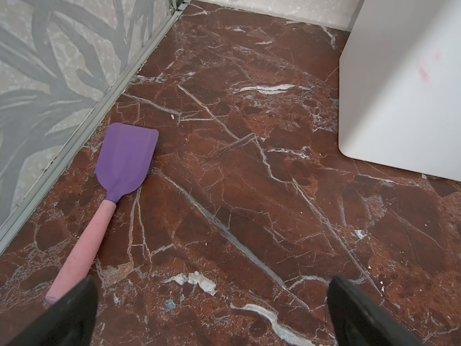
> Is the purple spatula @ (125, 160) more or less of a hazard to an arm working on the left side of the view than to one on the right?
more
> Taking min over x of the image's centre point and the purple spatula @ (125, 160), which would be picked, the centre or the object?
the object
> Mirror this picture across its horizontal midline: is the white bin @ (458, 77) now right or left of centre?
right
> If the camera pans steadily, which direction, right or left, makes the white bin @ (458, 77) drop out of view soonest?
left
